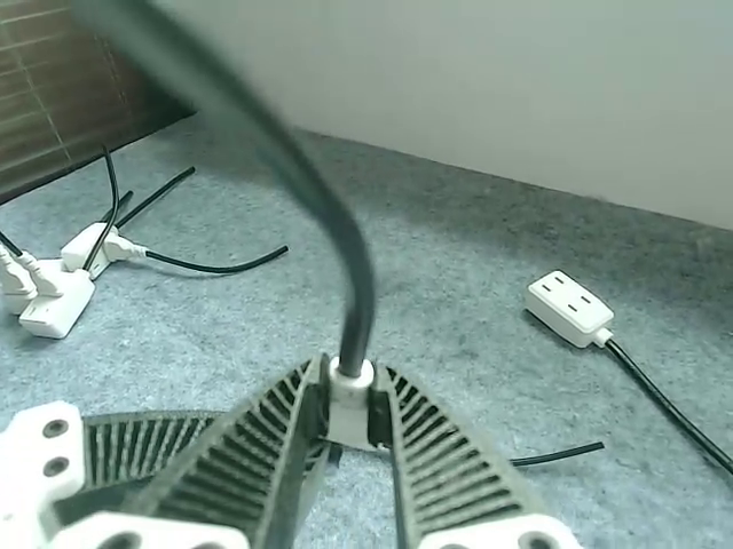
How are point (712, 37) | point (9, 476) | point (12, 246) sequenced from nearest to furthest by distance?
point (9, 476) → point (712, 37) → point (12, 246)

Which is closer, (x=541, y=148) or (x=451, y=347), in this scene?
(x=451, y=347)

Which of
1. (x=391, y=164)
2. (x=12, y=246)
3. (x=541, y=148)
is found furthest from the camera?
(x=391, y=164)

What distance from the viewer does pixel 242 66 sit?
0.613 meters

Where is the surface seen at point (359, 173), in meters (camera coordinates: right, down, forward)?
(-0.021, -0.102, 0.519)

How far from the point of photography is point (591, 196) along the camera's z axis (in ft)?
1.455

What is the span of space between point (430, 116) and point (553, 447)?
13.06 inches

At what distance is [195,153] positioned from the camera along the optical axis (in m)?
0.592

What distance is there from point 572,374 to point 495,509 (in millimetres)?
250

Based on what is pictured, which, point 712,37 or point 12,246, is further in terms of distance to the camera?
point 12,246

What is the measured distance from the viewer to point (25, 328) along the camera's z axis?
37.4cm

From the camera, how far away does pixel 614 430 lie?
0.277m

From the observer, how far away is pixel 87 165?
599 millimetres

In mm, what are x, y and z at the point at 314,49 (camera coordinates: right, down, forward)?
(-66, -231, 530)

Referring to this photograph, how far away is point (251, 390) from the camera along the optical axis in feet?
1.055

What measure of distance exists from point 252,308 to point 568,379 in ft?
0.726

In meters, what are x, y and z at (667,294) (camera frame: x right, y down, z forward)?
(0.193, 0.013, 0.349)

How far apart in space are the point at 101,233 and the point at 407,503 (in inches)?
16.70

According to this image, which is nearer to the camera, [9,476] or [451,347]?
[9,476]

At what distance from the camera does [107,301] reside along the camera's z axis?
1.330 feet

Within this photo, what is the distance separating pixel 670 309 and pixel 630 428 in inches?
4.04

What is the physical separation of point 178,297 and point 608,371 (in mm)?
308

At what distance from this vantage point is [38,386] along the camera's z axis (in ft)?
1.126
